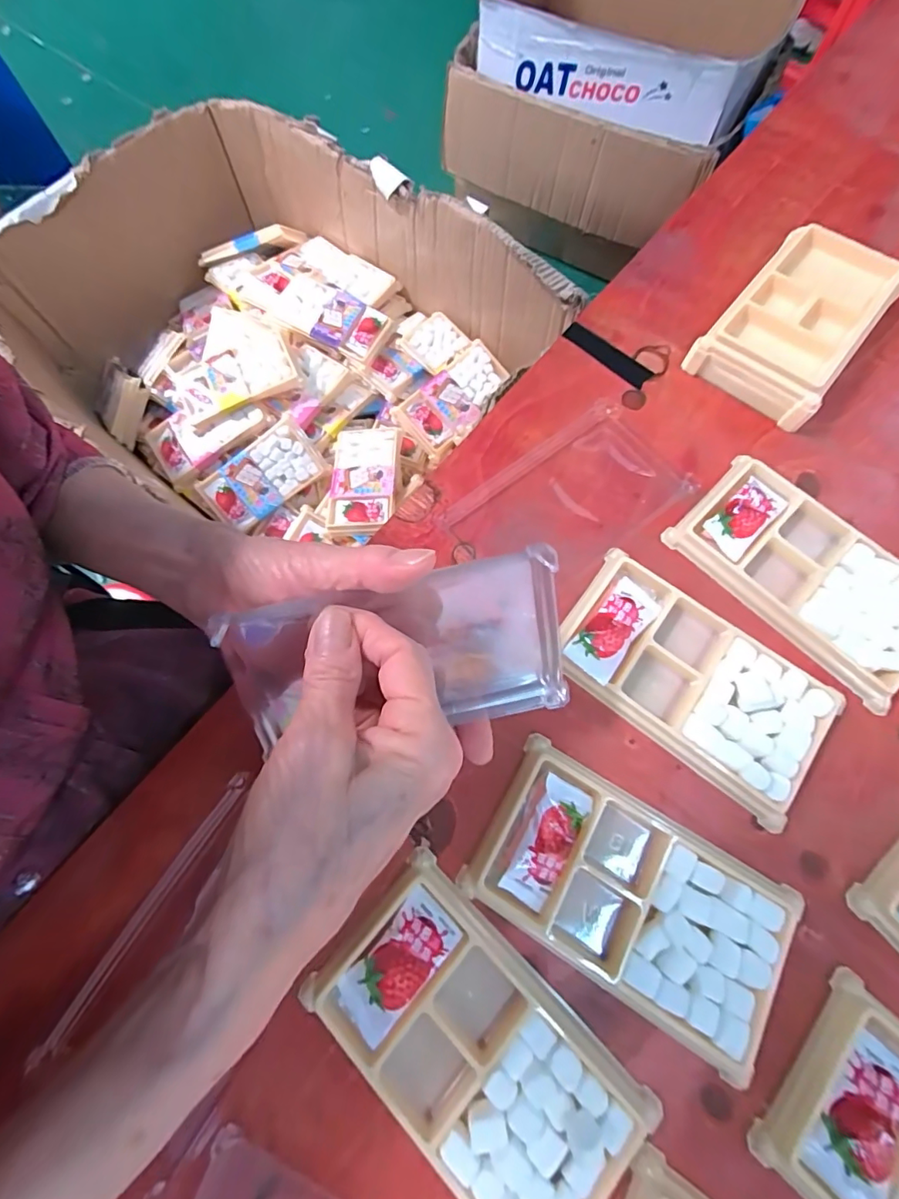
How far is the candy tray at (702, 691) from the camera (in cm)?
26.2
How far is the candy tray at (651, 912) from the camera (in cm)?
22.9
